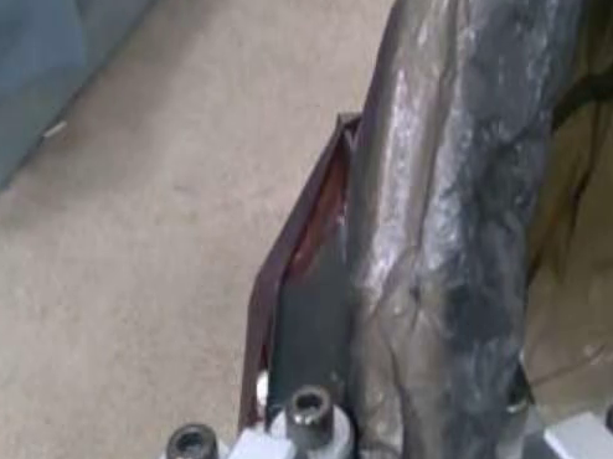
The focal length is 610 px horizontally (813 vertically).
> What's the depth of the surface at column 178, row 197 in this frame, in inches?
22in
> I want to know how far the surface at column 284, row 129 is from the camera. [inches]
25in
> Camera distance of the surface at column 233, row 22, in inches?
28in
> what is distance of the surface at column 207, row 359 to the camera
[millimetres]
487mm
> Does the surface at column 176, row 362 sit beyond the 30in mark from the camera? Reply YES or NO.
NO
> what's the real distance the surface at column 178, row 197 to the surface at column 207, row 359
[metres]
0.14m
